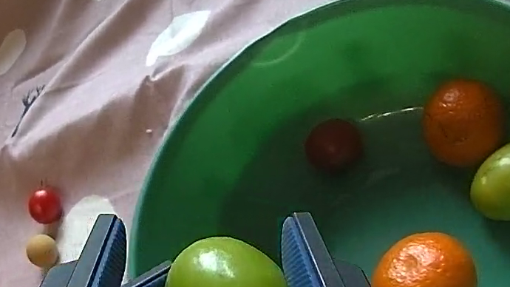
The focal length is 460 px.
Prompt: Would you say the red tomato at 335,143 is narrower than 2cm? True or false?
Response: false

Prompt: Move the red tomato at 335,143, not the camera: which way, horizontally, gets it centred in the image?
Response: left

